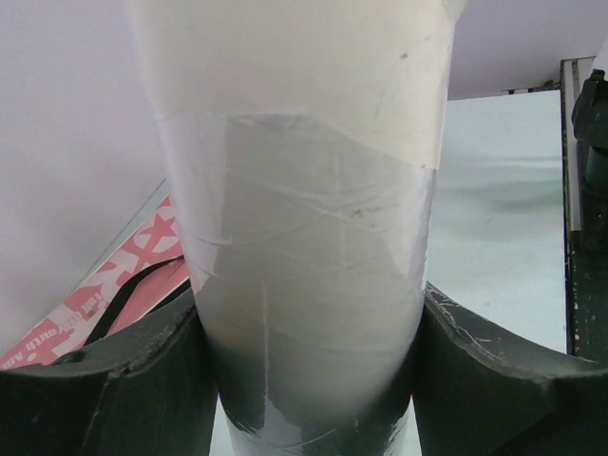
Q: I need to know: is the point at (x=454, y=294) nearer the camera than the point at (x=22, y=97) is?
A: yes
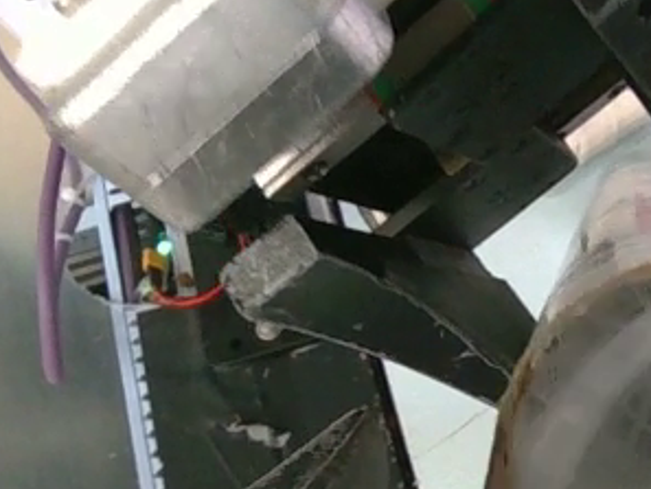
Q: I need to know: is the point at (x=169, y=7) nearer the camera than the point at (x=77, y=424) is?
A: yes
